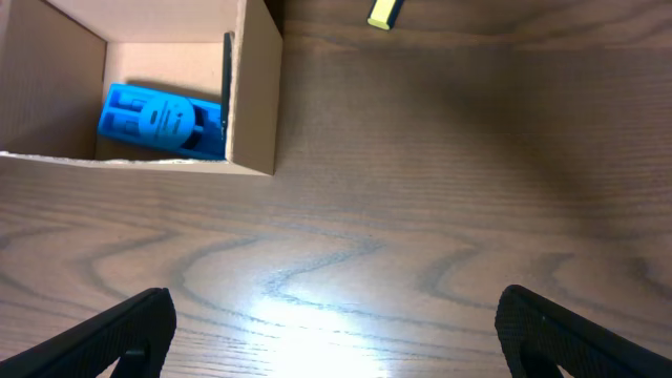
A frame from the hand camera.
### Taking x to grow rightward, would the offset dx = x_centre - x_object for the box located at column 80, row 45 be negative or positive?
Positive.

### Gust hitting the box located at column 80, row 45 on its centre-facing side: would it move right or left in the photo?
Left.

